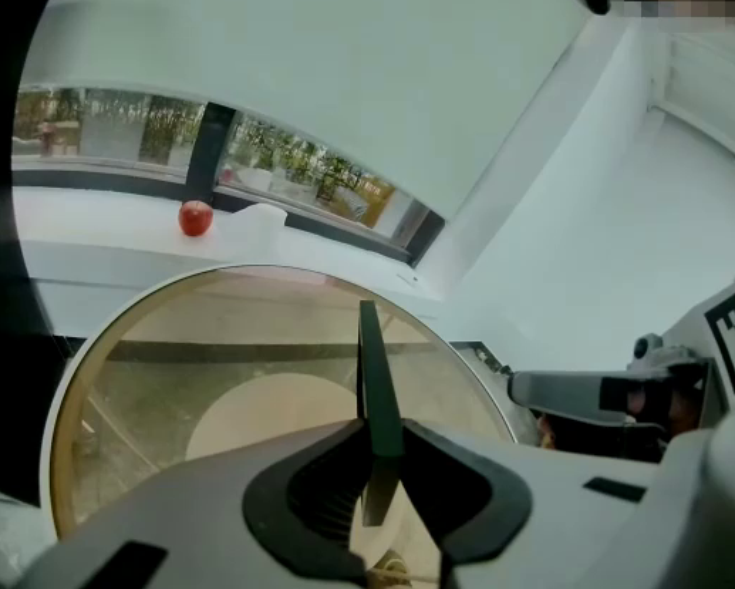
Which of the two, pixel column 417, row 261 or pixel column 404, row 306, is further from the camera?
pixel column 417, row 261
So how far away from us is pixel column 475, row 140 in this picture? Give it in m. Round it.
0.67 m
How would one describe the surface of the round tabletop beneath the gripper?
Smooth, transparent and glass-like
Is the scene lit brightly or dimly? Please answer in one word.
Brightly
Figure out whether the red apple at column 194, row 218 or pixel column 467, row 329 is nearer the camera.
the red apple at column 194, row 218
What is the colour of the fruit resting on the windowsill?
The fruit on the windowsill is red.
